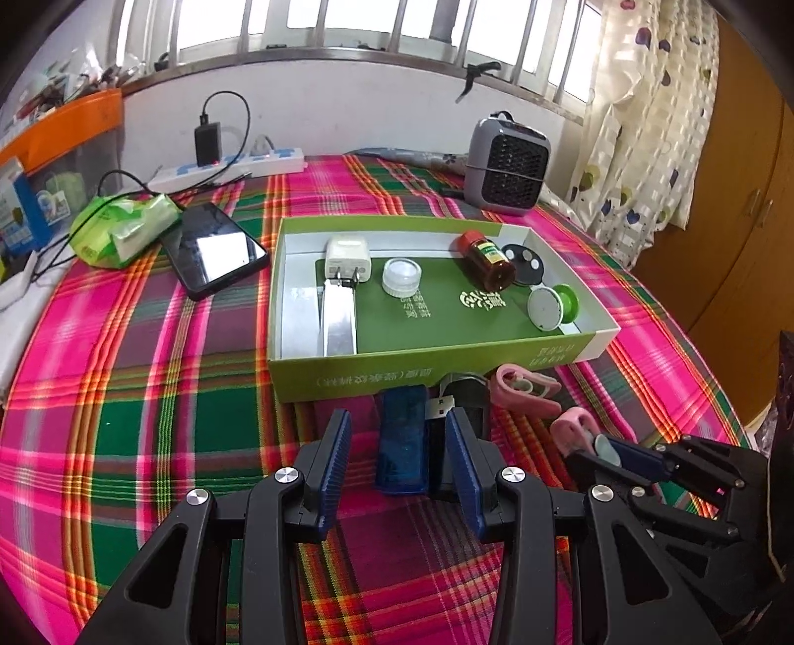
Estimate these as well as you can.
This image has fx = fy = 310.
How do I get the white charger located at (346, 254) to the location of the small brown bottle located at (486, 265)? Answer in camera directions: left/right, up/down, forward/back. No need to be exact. 4 inches right, 0 inches down, 1 inch forward.
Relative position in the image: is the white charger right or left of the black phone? Right.
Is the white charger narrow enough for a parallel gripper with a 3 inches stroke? Yes.
